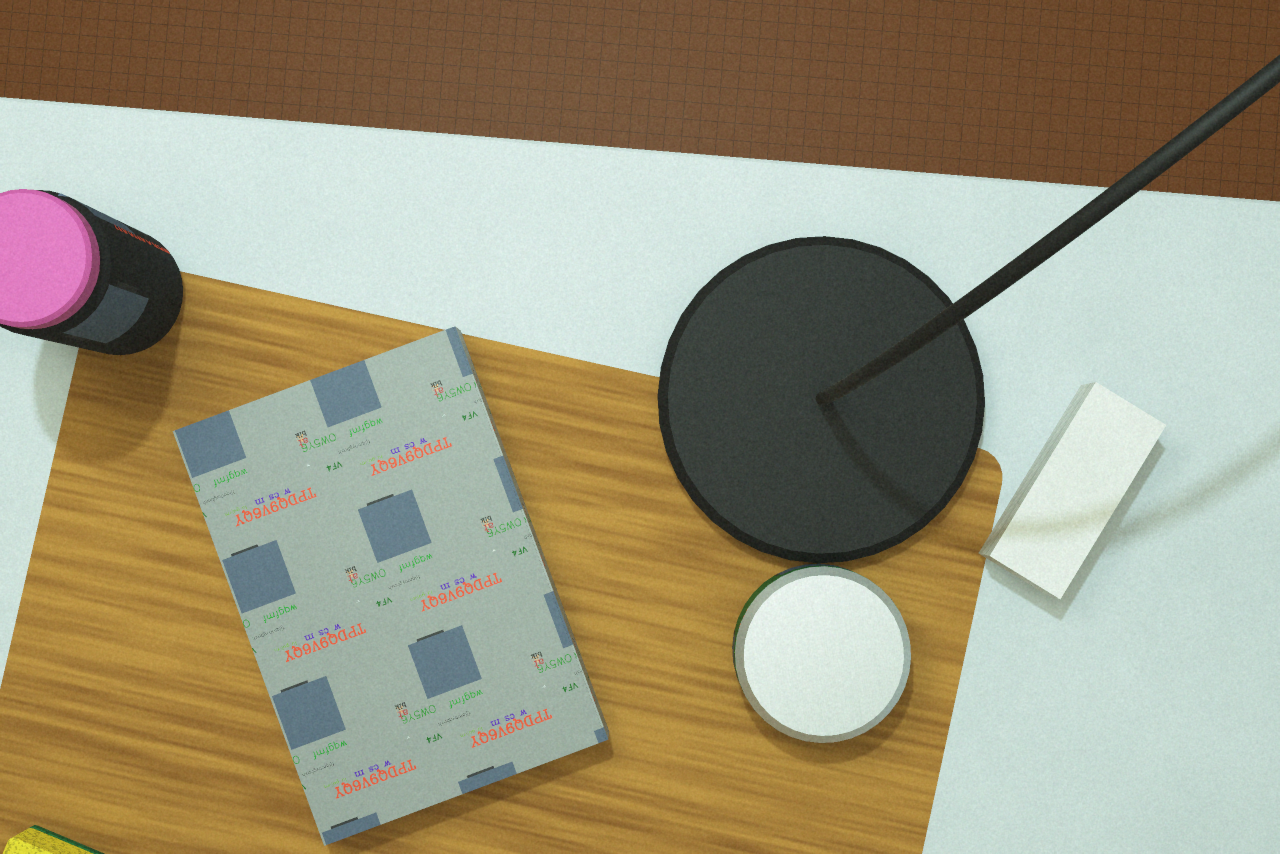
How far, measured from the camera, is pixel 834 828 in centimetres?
88.1

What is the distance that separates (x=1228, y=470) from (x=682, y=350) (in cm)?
28.1

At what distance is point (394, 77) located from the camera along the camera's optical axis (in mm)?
1699

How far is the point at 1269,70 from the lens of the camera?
22.19 inches

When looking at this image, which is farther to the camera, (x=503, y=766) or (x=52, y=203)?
(x=503, y=766)

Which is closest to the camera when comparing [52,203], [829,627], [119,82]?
[52,203]

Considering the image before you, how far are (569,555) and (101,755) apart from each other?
25.4 centimetres

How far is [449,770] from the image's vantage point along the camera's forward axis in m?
0.856

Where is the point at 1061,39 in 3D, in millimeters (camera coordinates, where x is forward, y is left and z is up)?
(1698, -405, 372)

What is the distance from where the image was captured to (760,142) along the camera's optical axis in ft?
5.565

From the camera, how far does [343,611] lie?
0.858m

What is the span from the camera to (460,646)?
33.77 inches

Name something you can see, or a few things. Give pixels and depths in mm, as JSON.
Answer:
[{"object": "jar", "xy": [82, 276], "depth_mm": 744}, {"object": "book", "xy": [391, 585], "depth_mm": 859}]

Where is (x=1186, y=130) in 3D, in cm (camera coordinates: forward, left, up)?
(57.3, -17.7, 9.6)

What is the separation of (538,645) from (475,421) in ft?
0.371

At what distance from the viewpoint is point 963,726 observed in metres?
0.883

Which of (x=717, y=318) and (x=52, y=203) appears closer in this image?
(x=52, y=203)

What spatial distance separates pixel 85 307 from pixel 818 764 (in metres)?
0.413
